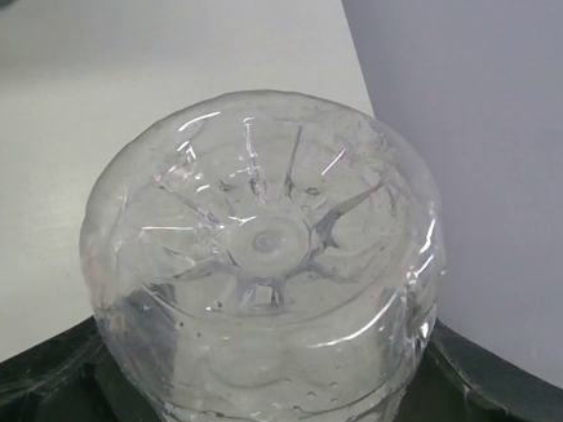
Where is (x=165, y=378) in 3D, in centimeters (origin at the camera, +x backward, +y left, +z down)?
(-11.1, 2.3, 3.3)

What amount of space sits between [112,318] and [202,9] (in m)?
0.504

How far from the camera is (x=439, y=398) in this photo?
80 mm

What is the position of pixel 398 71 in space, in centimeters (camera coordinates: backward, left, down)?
(-78.4, -16.3, -19.4)

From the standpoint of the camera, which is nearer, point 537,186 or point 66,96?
point 66,96

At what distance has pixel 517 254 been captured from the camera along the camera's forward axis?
2.449ft

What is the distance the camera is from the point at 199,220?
0.419 feet

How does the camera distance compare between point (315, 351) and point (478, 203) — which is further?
point (478, 203)

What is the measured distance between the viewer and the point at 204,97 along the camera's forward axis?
0.541 metres

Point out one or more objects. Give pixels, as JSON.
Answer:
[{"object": "clear bottle", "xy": [262, 302]}]

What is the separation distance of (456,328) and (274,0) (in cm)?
52.1

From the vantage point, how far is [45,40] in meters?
0.431

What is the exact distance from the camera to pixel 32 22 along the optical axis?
42.7 centimetres

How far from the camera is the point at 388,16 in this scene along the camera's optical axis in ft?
2.550

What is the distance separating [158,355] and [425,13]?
732mm

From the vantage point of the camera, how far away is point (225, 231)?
127 mm

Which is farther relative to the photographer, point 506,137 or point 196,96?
point 506,137

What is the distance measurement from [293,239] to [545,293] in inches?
28.02
